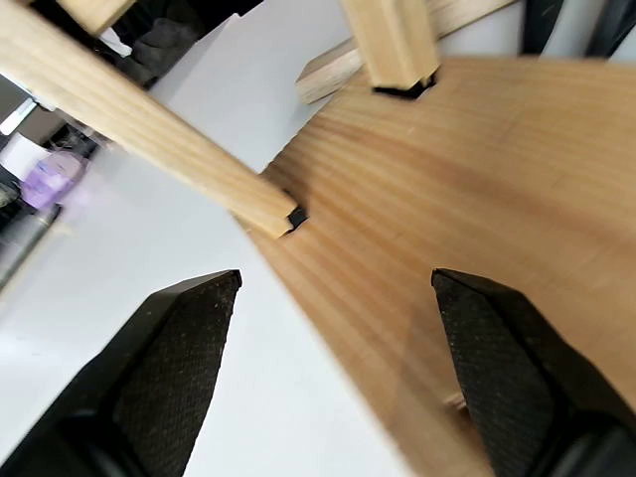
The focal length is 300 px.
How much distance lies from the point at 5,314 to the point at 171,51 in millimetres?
692

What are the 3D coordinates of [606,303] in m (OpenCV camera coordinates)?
(0.077, 0.013, 0.082)

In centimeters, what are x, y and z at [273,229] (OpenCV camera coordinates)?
(-2.7, -1.5, 15.8)

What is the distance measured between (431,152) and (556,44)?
106mm

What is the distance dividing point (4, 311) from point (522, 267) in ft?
2.185

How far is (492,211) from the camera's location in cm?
11.1

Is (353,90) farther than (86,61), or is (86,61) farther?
(353,90)

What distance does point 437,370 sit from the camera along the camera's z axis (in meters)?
0.093

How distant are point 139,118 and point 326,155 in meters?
0.097

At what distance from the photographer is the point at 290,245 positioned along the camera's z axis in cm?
15.5

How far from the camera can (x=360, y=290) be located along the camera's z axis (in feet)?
0.400

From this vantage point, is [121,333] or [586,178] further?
[586,178]

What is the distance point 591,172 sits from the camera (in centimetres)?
10.1

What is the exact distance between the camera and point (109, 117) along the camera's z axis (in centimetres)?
10.9

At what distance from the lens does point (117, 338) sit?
5.9cm

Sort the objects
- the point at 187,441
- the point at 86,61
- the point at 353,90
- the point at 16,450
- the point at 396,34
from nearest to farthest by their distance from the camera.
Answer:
the point at 16,450 < the point at 187,441 < the point at 86,61 < the point at 396,34 < the point at 353,90

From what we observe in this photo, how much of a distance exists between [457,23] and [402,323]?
0.228 metres

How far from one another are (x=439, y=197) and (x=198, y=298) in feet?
0.328

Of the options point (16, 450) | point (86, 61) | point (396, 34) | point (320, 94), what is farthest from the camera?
point (320, 94)

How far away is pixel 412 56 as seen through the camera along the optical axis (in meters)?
0.151

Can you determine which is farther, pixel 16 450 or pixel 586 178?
pixel 586 178

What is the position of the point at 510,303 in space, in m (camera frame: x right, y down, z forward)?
(0.040, 0.010, 0.066)

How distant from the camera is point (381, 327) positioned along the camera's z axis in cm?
11.0
